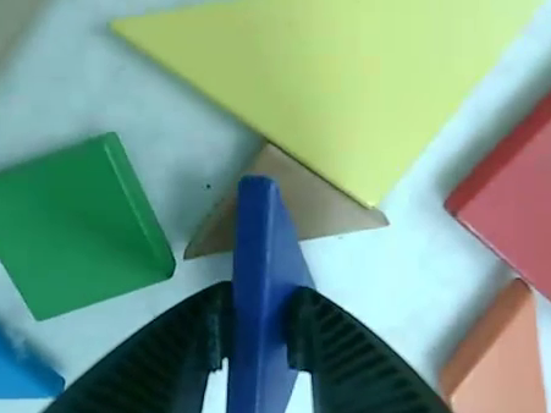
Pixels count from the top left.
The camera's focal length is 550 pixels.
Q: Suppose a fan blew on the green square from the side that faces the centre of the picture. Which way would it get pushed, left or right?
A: Left
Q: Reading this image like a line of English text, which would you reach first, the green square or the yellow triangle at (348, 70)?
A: The green square
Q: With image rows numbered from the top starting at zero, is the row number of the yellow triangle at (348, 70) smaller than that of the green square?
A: Yes
